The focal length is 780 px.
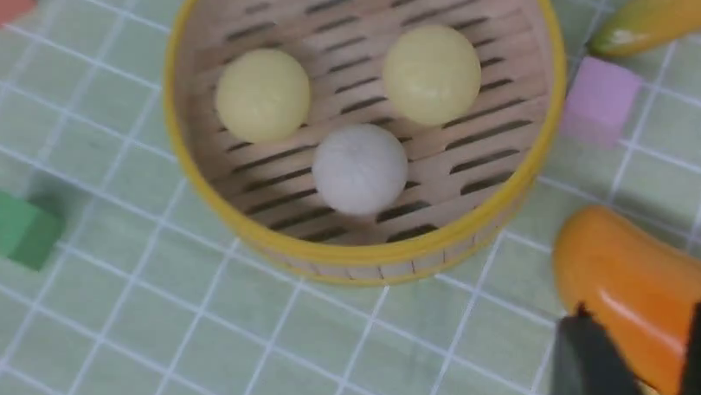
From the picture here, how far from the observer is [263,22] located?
504 mm

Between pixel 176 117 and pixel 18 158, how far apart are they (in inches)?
6.36

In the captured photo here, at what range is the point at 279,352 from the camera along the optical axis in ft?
1.561

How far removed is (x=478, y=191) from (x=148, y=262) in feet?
0.710

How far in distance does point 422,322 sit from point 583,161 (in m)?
0.140

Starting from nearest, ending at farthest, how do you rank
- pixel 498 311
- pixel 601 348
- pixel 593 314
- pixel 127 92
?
pixel 601 348 < pixel 593 314 < pixel 498 311 < pixel 127 92

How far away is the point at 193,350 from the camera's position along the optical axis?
1.591 feet

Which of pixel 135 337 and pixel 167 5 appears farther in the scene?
pixel 167 5

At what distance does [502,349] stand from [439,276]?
5.6cm

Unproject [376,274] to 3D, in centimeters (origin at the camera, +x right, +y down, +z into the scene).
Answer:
(1.4, 4.3, 44.2)

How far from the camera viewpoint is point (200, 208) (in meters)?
0.514

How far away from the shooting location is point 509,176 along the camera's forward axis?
462mm

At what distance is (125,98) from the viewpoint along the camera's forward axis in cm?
55.0

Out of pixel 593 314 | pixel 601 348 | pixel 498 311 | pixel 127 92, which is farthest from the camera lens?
pixel 127 92

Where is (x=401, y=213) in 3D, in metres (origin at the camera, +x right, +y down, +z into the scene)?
(0.031, 0.010, 0.468)

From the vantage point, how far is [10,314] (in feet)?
1.682

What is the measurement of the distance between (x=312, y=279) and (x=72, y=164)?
19.6cm

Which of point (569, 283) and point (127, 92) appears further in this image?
point (127, 92)

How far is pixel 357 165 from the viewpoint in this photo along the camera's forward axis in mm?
445

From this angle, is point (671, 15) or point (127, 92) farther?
point (127, 92)

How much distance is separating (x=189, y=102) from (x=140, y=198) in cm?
8.2

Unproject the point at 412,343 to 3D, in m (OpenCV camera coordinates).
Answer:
(0.037, 0.086, 0.467)

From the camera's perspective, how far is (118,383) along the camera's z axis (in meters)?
0.486
